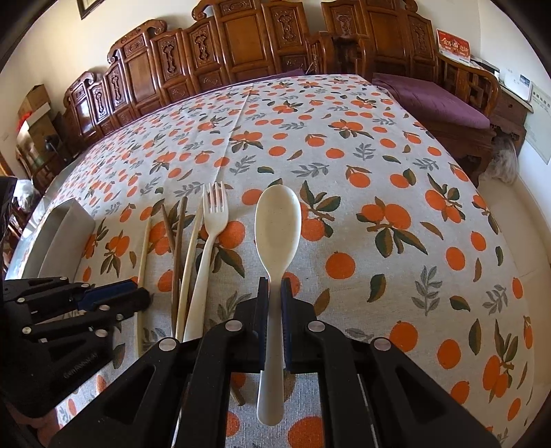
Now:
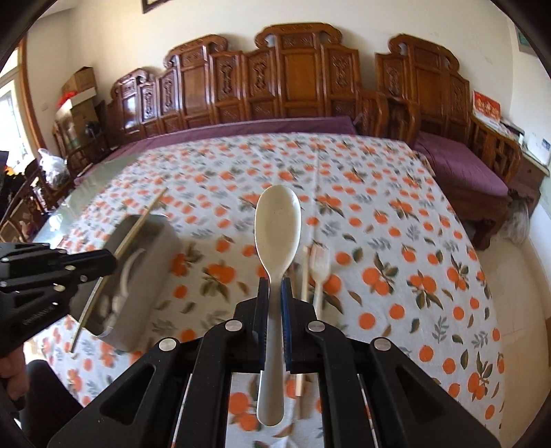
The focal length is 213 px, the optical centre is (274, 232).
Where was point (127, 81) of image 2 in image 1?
[77, 87]
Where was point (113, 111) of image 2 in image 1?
[69, 120]
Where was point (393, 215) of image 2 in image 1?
[334, 136]
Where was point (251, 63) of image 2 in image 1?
[192, 37]
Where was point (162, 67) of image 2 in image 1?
[107, 64]
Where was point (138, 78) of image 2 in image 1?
[87, 80]
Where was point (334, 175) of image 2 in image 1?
[261, 112]
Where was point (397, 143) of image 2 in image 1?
[347, 76]
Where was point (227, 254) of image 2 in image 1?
[127, 223]
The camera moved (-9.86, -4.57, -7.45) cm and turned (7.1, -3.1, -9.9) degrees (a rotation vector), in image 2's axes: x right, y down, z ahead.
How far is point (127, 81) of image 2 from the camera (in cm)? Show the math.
Same point in image 1: (77, 87)
Lens distortion: too large to triangulate
Estimated depth: about 110.8 cm
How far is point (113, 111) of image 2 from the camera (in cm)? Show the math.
Same point in image 1: (69, 120)
Lens distortion: too large to triangulate
Estimated depth: about 128.8 cm
